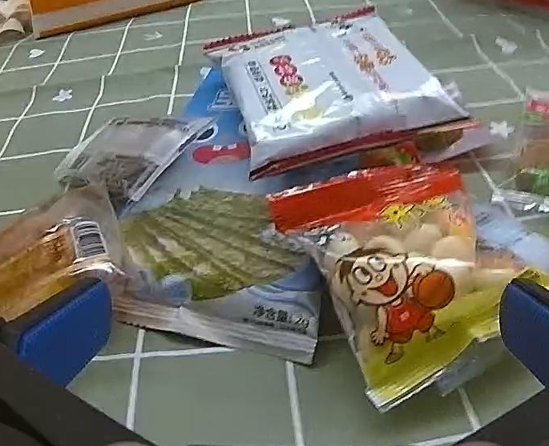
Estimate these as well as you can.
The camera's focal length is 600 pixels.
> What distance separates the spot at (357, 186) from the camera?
20.2 centimeters
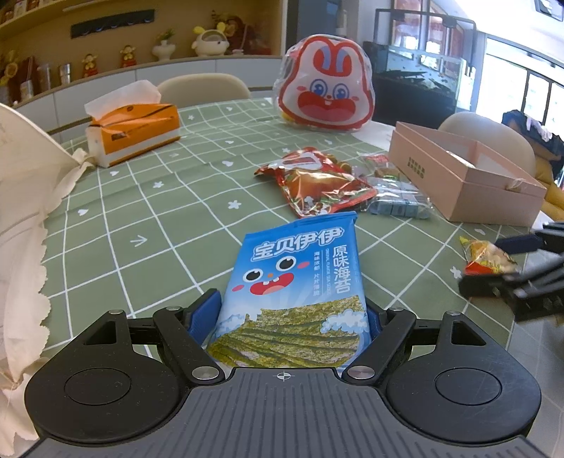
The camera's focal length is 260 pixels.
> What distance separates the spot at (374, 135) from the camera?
50.8 centimeters
